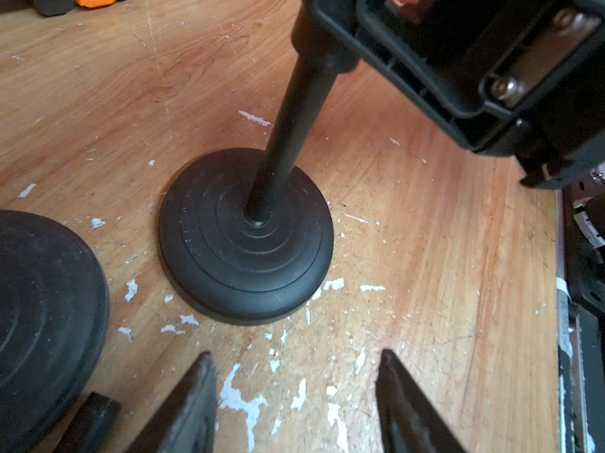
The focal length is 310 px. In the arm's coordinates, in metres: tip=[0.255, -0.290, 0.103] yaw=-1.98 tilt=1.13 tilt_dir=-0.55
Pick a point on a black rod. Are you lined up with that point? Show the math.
Black rod: at (310, 84)
Where the gripper would land, going straight down: (247, 396)
Gap right in the picture ≈ -0.005 m (as if seen from straight overhead; perspective puts the point's pixel right of the landing spot)
Gap up in the picture ≈ 0.082 m
Picture right, in the arm's axes = (cos(yaw), sin(yaw)) = (cos(-1.98), sin(-1.98)) = (-0.398, -0.917)
Picture up, in the arm's axes = (-sin(yaw), cos(yaw)) = (0.917, -0.398)
Move = gap right × picture right + gap up × picture up = -0.005 × (-0.398, -0.917) + 0.082 × (0.917, -0.398) = (0.077, -0.028) m
Goal = tip + move = (0.255, -0.290) + (0.077, -0.028) = (0.332, -0.318) m
Distance to move = √(0.077² + (-0.028)²) = 0.082 m
Lined up (within 0.02 m)? 0.082 ≥ 0.02, so no
